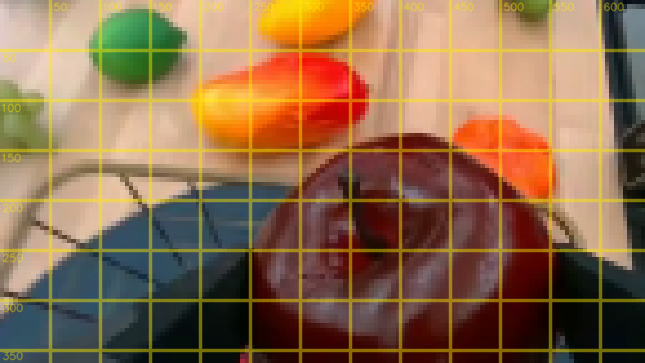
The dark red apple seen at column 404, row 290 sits 0.03 metres from the gripper's fingertips.
